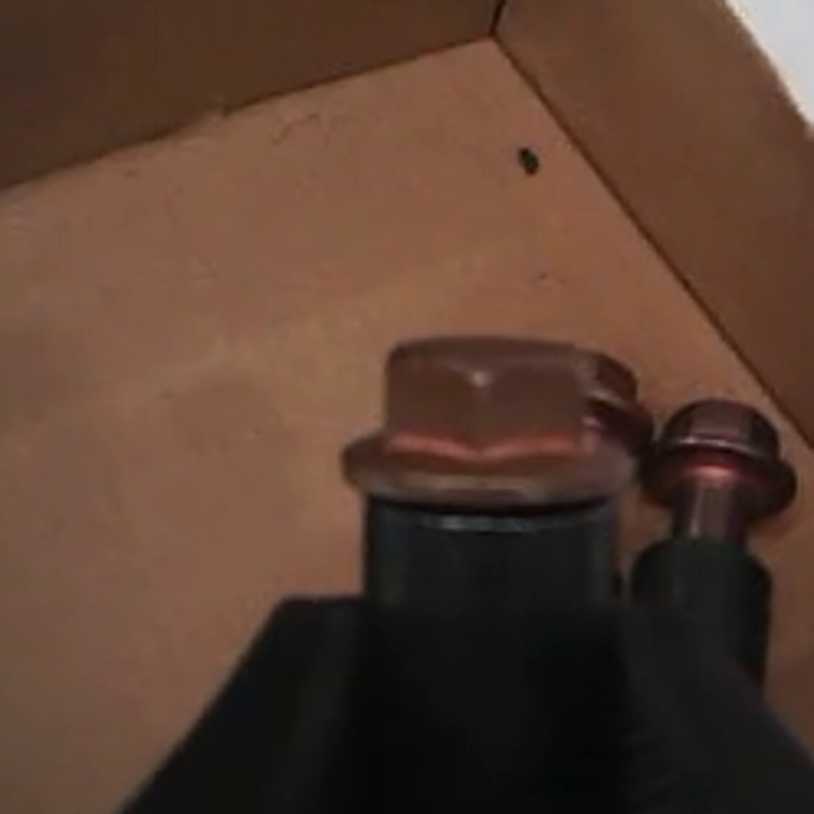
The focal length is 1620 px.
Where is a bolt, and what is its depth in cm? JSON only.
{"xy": [720, 474], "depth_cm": 21.3}
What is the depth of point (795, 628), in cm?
21.6
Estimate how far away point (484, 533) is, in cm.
10.3
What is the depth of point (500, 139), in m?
0.258
